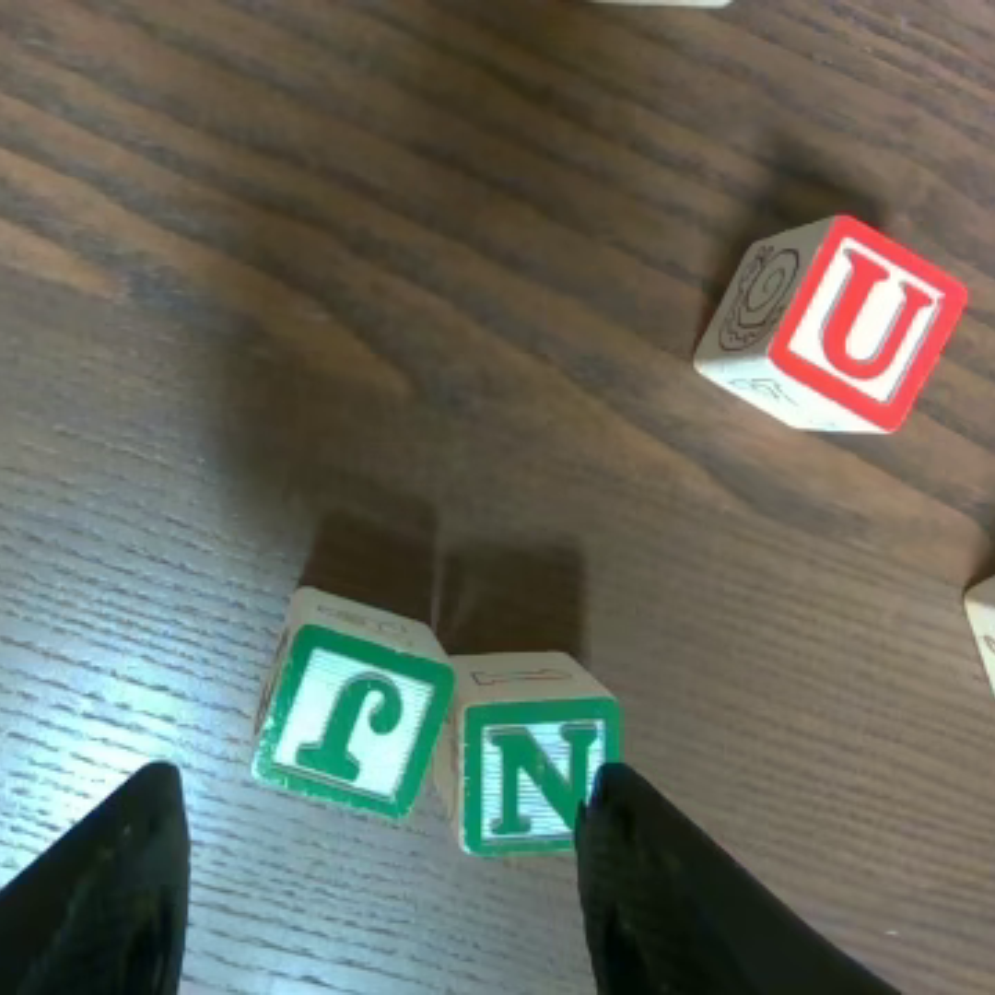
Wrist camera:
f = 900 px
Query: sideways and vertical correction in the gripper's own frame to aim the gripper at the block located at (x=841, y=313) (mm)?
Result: Right: 84 mm, up: 32 mm.
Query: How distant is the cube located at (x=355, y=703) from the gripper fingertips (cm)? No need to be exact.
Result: 6 cm.
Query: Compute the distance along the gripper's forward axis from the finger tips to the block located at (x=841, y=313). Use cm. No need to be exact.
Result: 9 cm.
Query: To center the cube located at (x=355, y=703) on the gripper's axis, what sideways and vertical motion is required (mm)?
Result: Left: 3 mm, down: 29 mm.
